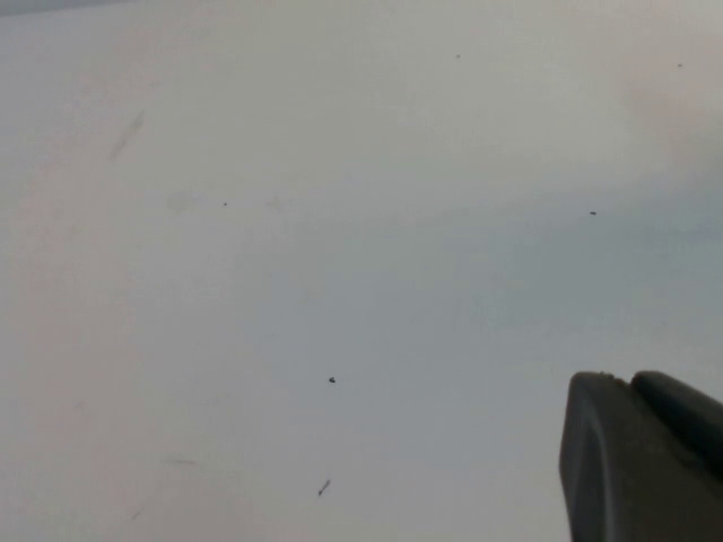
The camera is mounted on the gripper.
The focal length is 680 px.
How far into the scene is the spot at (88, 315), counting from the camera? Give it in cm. 33.1
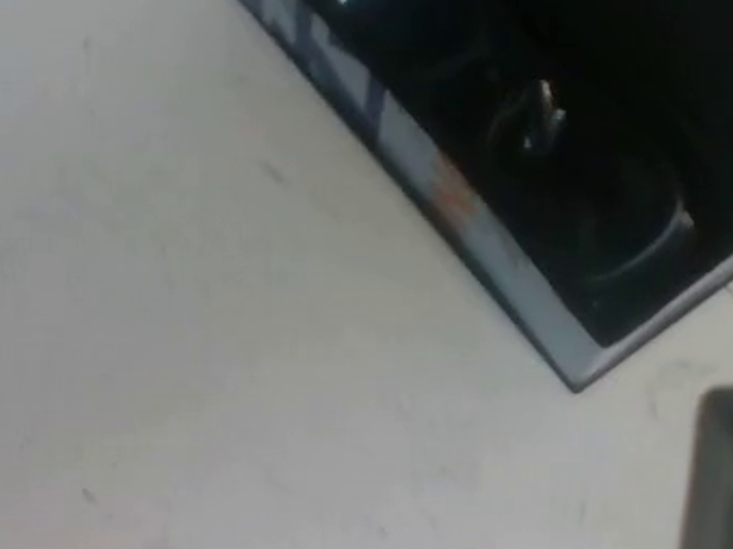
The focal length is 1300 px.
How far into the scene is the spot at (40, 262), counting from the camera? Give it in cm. 37.4
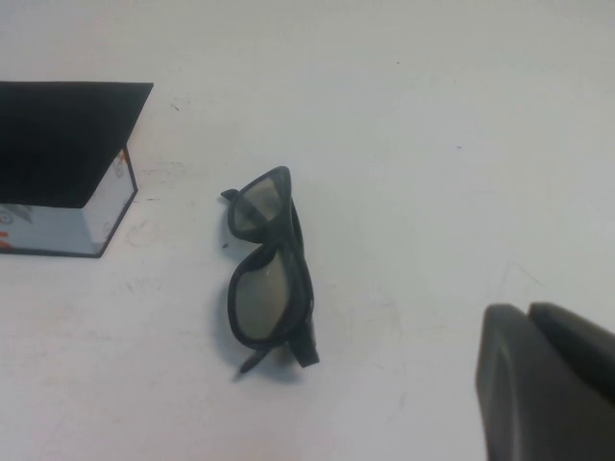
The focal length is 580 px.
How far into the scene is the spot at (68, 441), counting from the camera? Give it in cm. 24.8
